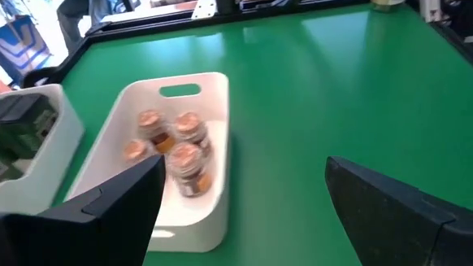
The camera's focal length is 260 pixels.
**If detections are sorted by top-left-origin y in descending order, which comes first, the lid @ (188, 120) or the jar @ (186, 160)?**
the jar

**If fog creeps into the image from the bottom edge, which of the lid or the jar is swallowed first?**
the jar

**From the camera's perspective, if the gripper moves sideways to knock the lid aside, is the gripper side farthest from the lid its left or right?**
right

